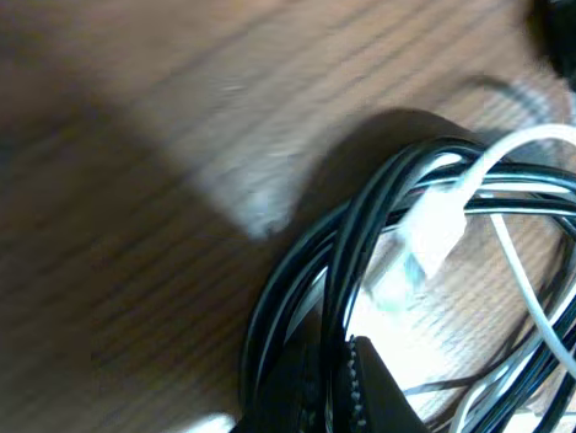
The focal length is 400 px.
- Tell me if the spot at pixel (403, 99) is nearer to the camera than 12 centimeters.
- yep
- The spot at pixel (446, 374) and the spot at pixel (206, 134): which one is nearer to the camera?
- the spot at pixel (206, 134)
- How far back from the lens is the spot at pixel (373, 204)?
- 8.3 centimeters
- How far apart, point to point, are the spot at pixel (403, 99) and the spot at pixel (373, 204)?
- 2.9 centimeters
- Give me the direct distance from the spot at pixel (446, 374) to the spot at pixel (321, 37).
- 10.6 centimeters
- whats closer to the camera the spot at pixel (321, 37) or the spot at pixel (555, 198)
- the spot at pixel (321, 37)
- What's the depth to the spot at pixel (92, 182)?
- 7.2 centimeters
